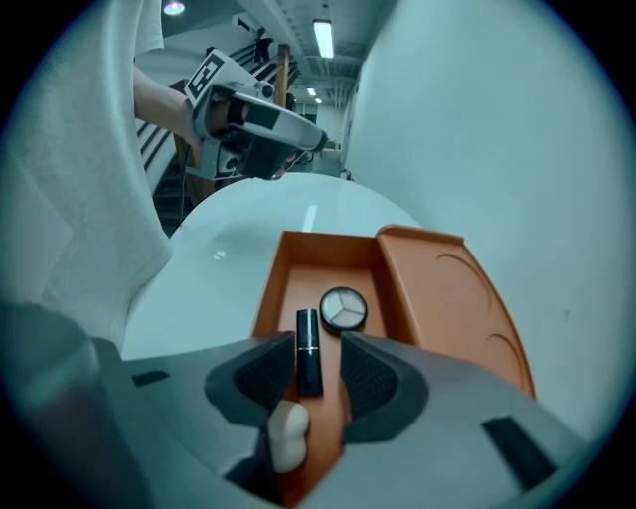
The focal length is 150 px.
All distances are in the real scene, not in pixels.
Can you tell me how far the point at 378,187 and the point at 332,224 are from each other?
634 millimetres

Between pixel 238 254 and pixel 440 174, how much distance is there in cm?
48.0

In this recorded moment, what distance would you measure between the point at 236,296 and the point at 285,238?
0.312 ft

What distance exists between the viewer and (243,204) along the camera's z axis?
32.3cm

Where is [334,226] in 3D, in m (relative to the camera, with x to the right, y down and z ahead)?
(0.029, -0.058, 0.287)

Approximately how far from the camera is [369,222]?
1.023 ft

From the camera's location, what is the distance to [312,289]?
0.576 feet

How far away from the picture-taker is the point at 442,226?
0.285 metres

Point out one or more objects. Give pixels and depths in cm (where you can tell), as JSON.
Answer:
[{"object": "black lipstick", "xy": [308, 360], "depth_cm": 10.7}, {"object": "round compact", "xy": [344, 309], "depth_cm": 14.5}, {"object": "pale sponge", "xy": [288, 433]}]

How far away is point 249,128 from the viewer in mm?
109

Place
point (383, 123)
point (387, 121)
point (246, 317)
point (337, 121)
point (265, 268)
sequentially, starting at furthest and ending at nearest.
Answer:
point (337, 121), point (383, 123), point (387, 121), point (265, 268), point (246, 317)

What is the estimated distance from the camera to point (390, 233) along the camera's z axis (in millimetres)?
158

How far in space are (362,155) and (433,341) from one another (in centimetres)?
154.8

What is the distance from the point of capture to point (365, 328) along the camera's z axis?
0.484ft

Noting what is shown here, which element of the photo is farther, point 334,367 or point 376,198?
point 376,198

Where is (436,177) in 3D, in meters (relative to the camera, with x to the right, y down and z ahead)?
(0.304, -0.203, 0.304)

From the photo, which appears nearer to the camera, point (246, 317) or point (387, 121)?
point (246, 317)

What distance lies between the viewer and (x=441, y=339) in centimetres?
8.4
